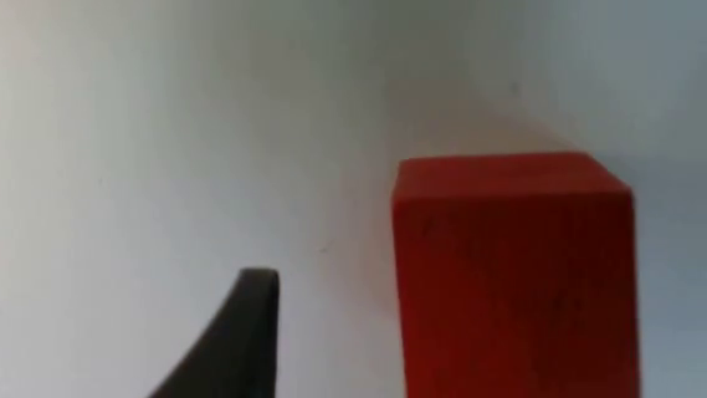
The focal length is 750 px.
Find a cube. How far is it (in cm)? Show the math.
Location: (515, 274)
Endpoints: (396, 280), (636, 273)
Size in the image = √((636 − 396)² + (280 − 273)²) = 240 px
True size ≈ 4.8 cm
Distance = focal length × true size / size in the image = 750 × 4.8 / 240 = 15.0 cm
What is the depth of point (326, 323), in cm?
21.5
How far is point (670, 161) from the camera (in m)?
0.197
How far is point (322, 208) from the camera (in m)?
0.212
